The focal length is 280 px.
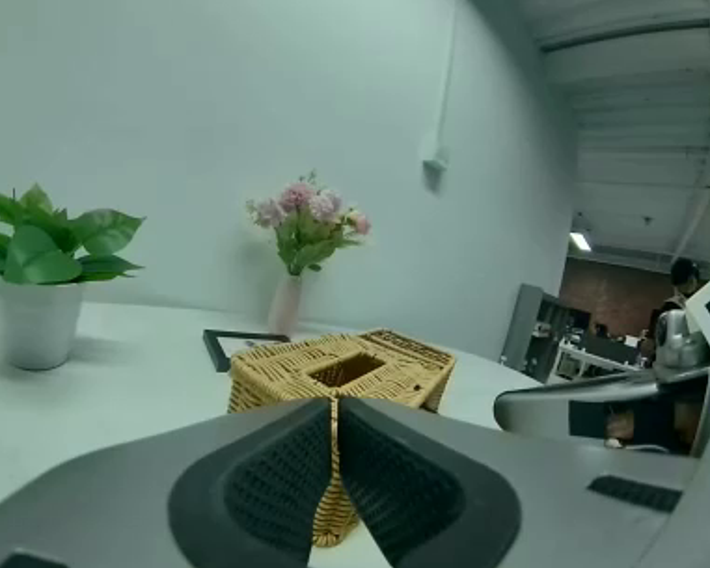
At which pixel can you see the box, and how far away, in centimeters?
[340, 373], 26.0 centimeters

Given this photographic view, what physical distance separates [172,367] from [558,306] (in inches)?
85.13

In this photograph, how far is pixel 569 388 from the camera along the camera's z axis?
0.453 feet

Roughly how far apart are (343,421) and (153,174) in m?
0.583

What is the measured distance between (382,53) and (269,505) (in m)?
0.982

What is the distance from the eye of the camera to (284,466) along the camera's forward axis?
0.078m

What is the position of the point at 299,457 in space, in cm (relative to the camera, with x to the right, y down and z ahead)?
(-1.8, 5.8, 8.6)

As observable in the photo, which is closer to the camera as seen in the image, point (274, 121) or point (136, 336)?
point (136, 336)

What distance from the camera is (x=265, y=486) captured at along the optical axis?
0.069m

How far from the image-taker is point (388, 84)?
0.726m

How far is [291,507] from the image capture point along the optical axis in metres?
0.079

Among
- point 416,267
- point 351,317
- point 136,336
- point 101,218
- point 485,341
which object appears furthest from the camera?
point 485,341

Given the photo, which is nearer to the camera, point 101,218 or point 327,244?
point 101,218

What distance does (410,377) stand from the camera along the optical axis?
0.816ft

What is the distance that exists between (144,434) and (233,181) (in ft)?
1.664

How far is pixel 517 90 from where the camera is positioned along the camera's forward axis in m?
1.210

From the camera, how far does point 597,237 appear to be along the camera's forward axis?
4.270 meters

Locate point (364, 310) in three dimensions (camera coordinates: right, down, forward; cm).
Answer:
(2.8, 8.0, 85.4)
